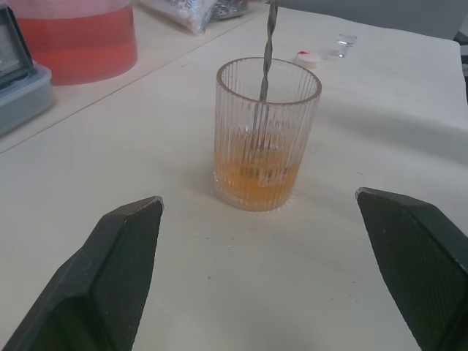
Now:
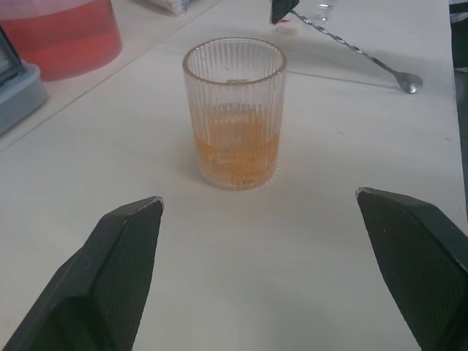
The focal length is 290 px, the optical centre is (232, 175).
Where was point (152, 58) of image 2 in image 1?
[167, 74]
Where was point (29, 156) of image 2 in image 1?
[28, 163]
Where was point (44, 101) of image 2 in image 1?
[51, 106]
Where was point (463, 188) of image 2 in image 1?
out of view
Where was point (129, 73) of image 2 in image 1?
[143, 87]
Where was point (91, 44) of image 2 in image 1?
[107, 53]
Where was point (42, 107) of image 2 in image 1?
[47, 111]
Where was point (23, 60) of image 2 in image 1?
[34, 61]
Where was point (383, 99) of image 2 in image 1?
[404, 144]
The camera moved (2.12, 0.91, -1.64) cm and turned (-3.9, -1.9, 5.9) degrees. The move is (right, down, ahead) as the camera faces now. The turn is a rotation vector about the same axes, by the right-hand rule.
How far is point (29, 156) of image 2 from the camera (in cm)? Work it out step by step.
Match in image 1: (28, 163)
Lens distortion: small
With the camera's turn undone = (28, 163) rotated by (3.9, 1.9, -5.9) degrees = (40, 164)
Disparity in x = 40 − 29 = 11 px
Pixels from centre = 40 − 232 = -192 px
Depth = (focal length × move right − pixels from centre × move ahead) / disparity = (290 × 2.12 − (-192) × (-1.64)) / 11 = (614.8 − 314.88) / 11 = 299.92 / 11 = 27.3 cm
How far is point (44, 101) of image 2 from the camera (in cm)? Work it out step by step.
Match in image 1: (51, 106)
Lens distortion: small
With the camera's turn undone = (51, 106) rotated by (3.9, 1.9, -5.9) degrees = (54, 105)
Disparity in x = 54 − 44 = 10 px
Pixels from centre = 54 − 232 = -178 px
Depth = (focal length × move right − pixels from centre × move ahead) / disparity = (290 × 2.12 − (-178) × (-1.64)) / 10 = (614.8 − 291.92) / 10 = 322.88 / 10 = 32.3 cm
